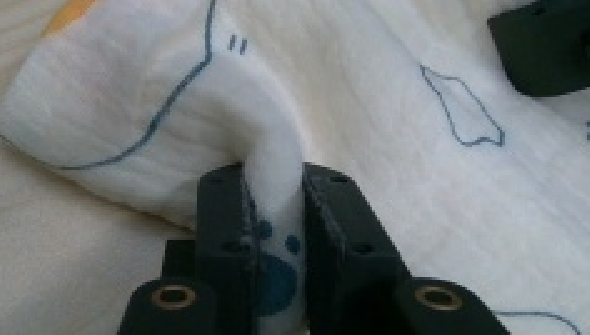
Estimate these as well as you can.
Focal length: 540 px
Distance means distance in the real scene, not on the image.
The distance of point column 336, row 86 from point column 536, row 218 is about 5 cm.
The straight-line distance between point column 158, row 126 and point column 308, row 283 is 4 cm.
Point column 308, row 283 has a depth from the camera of 9 cm.
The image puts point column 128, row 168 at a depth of 9 cm.
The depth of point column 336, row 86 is 11 cm.
